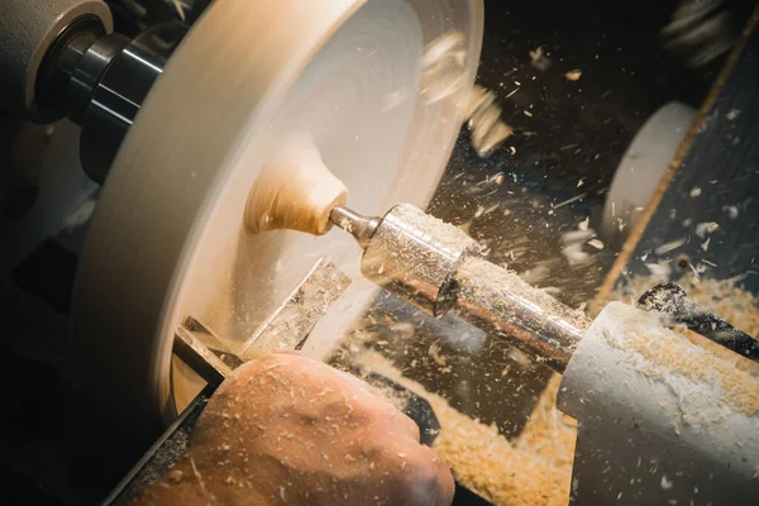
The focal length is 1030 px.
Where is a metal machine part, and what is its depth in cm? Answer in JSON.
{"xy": [462, 282], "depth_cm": 52.1}
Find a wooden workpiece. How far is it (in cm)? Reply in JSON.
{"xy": [295, 191], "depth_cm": 51.6}
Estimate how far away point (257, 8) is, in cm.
43.3
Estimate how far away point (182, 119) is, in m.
0.424
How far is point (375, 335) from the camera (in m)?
0.643
